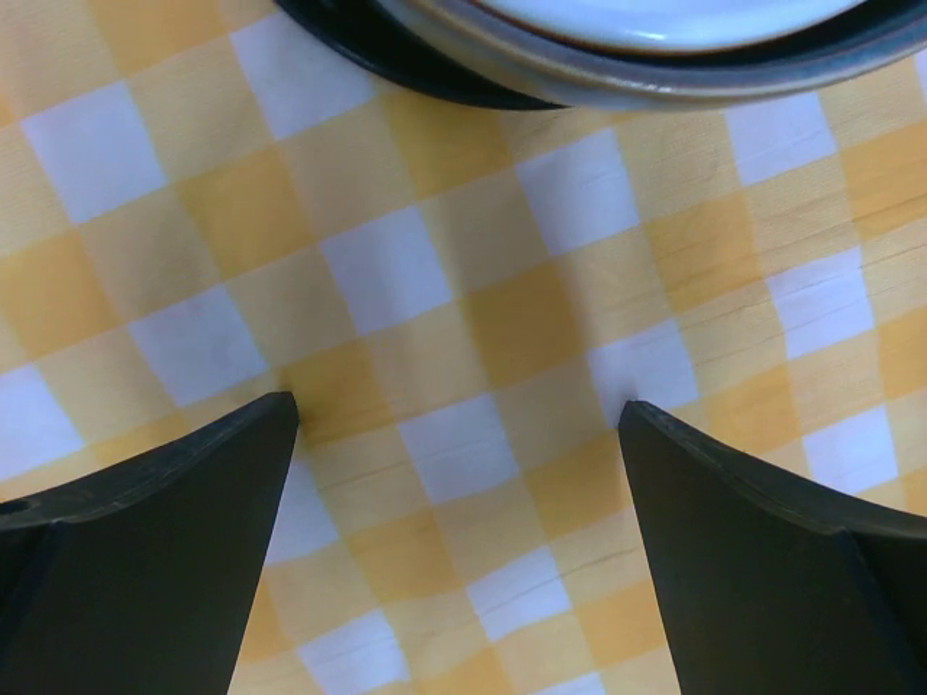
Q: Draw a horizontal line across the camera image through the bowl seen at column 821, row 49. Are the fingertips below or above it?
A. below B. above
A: A.
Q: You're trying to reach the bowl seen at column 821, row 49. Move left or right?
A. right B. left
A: A.
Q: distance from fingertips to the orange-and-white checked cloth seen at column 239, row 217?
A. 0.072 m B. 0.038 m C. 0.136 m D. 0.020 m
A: A.
